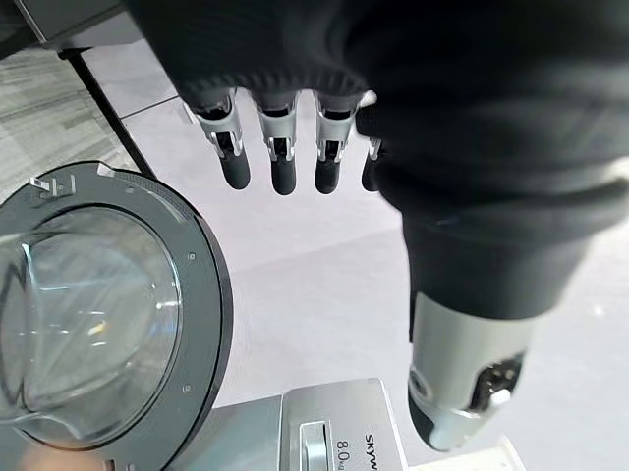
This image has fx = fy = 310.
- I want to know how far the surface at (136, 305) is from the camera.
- 41.2 centimeters
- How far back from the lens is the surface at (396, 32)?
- 5.1 centimeters
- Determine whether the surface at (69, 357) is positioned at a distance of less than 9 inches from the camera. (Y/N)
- N
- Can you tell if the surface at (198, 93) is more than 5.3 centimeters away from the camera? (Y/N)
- Y
